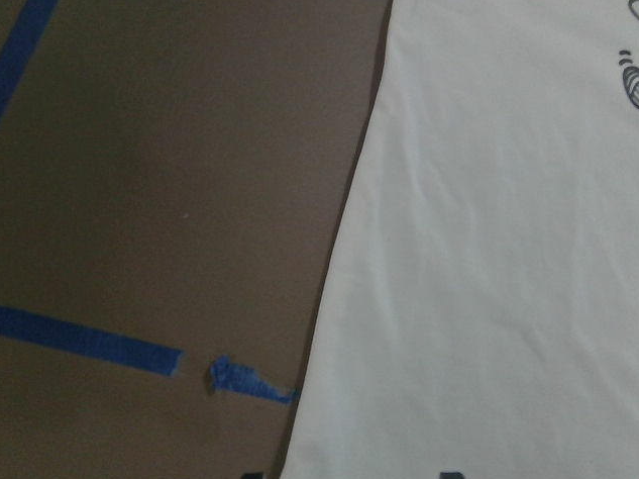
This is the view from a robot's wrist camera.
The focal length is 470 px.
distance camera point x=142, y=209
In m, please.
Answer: The camera is 0.18 m from point x=142, y=209.
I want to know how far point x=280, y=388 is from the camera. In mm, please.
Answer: It's roughly 186 mm from the lens.
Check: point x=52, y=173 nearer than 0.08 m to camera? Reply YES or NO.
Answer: NO
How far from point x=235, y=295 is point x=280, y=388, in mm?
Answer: My estimate is 41 mm.
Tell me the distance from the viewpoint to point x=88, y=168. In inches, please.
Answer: Somewhere near 7 in.
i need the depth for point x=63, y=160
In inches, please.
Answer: It's about 7 in away.
